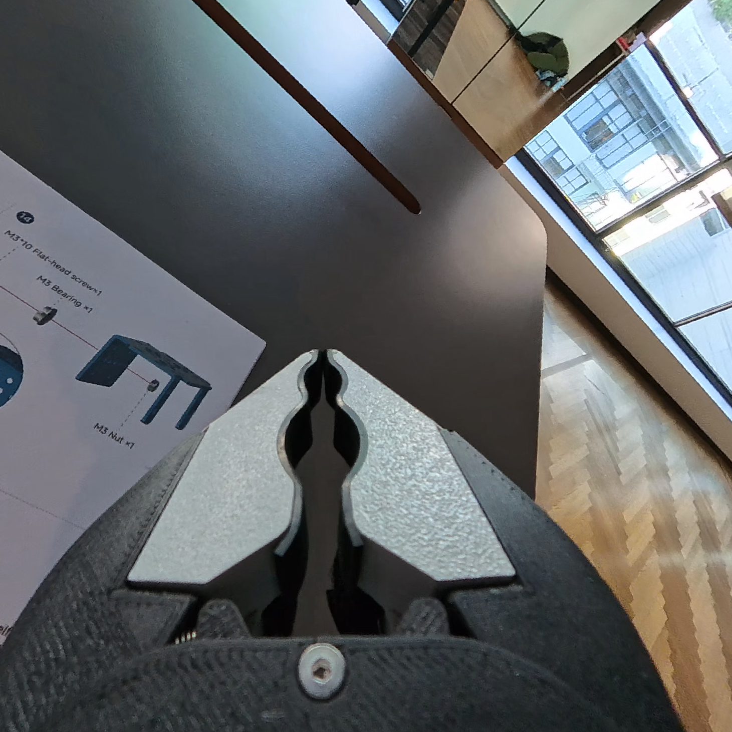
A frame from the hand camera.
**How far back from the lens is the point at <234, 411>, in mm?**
about 99 millimetres

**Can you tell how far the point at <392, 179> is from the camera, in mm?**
about 315 millimetres

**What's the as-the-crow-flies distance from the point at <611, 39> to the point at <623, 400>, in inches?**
about 101.5 inches

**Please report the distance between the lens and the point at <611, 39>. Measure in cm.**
about 218.3 centimetres

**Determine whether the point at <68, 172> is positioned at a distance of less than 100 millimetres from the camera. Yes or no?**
no

